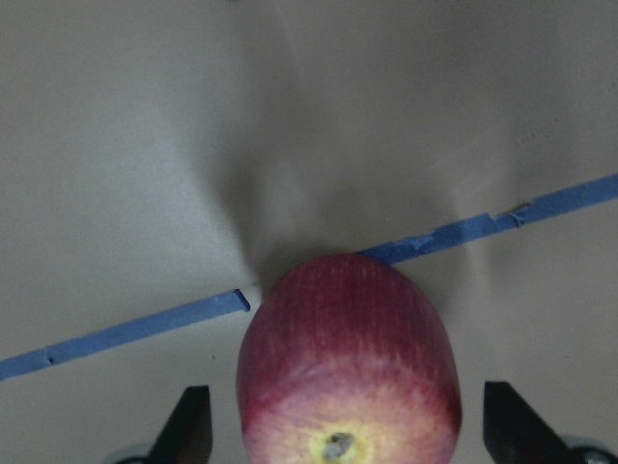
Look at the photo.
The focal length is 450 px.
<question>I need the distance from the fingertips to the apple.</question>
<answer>Measured from the fingertips, the apple is 48 mm away.</answer>
